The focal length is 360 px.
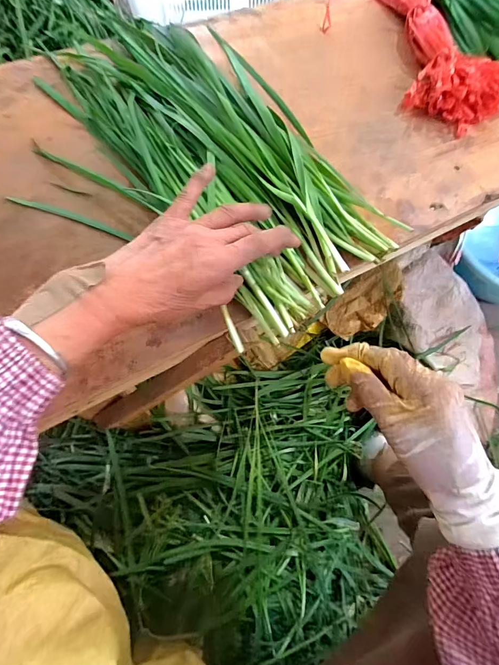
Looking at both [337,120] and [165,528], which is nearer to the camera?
[337,120]

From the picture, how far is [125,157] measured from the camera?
1.231 ft

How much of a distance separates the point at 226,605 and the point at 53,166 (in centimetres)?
57.4

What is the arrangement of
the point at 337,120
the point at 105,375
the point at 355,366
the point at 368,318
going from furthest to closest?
the point at 368,318 → the point at 337,120 → the point at 105,375 → the point at 355,366

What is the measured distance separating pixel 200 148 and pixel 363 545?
2.216 feet

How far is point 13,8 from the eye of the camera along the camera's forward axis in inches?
26.25

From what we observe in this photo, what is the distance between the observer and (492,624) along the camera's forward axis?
8.67 inches

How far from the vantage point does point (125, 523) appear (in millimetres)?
535

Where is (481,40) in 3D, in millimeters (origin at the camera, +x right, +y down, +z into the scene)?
(309, -389, 453)

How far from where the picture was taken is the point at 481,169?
38.5 cm

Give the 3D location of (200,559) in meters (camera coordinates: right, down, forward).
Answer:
(-0.068, 0.317, 0.512)

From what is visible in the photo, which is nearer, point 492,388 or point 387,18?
point 387,18

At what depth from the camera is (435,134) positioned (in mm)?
408

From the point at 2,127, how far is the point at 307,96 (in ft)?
1.174

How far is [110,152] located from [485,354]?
2.658 feet

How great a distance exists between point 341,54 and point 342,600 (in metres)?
0.773

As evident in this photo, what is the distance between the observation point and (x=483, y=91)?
0.394 meters

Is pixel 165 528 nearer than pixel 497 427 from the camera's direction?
Yes

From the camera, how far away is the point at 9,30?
26.72 inches

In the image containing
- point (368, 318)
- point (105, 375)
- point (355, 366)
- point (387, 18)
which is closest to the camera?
point (355, 366)

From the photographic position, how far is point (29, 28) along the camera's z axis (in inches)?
27.35

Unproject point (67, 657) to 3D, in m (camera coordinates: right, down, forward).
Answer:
(-0.139, 0.248, 0.284)

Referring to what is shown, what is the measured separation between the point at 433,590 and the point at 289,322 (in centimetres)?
22.4
